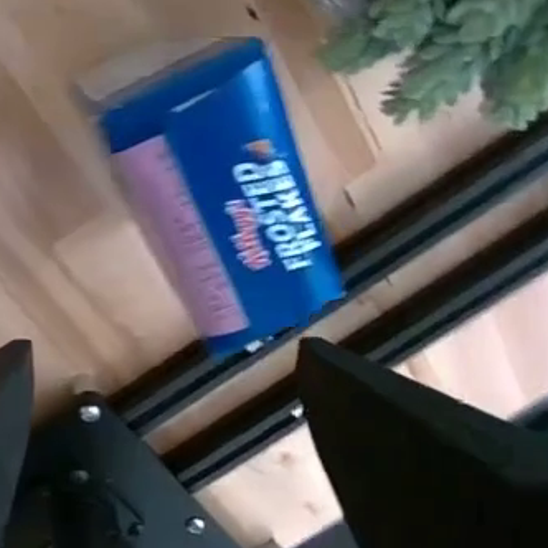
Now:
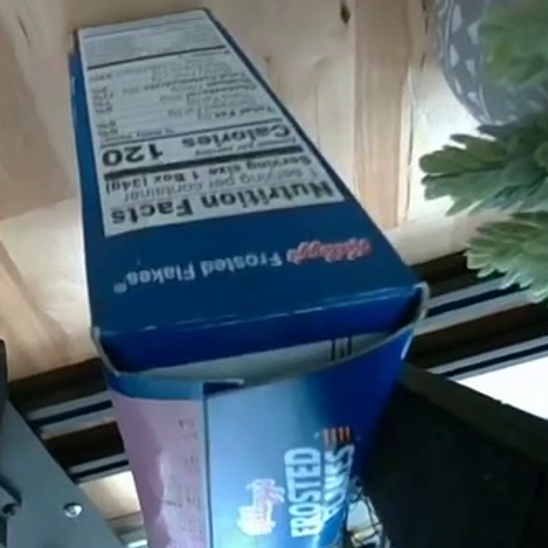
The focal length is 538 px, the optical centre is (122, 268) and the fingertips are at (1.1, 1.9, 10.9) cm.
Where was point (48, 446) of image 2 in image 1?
[157, 452]
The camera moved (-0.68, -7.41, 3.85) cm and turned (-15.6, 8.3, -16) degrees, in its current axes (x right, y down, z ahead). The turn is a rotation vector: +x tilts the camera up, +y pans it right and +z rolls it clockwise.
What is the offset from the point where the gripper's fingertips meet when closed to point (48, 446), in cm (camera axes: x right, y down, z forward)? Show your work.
In image 1: (157, 452)
Lens distortion: small
Corrected for the turn = (157, 452) rotated by (15.6, -8.3, 16) degrees = (50, 293)
Shift in y = 293 - 446 = -153 px
Pixels from centre = 293 - 268 = 25 px
Depth = (focal length * move down - pixels from centre * move ahead) / shift = (538 * (-7.41) - 25 * 3.85) / (-153) = (-3986.58 - 96.25) / (-153) = -4082.83 / (-153) = 26.7 cm
Right of the camera = (x - centre x) * depth / focal length = (48 - 122) * 26.7 / 538 = -3.7 cm
Down from the camera = (y - centre y) * depth / focal length = (446 - 268) * 26.7 / 538 = 8.8 cm
Offset = (right, down, depth) - fingertips = (-3.7, 8.8, 26.7) - (1.1, 1.9, 10.9) = (-4.8, 6.9, 15.8) cm
Between the fingers? no
